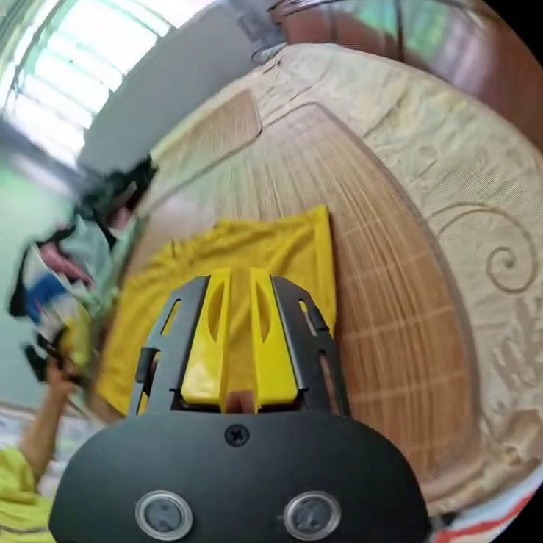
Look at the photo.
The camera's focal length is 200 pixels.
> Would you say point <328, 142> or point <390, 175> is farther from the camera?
Point <328, 142>, I'd say.
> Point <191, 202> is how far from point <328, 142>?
Straight line: 393 millimetres.
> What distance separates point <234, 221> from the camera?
Its depth is about 402 millimetres.
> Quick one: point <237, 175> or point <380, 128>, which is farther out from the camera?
It's point <237, 175>.
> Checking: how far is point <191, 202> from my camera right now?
About 540 millimetres from the camera.
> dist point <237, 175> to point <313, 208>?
Approximately 260 millimetres.
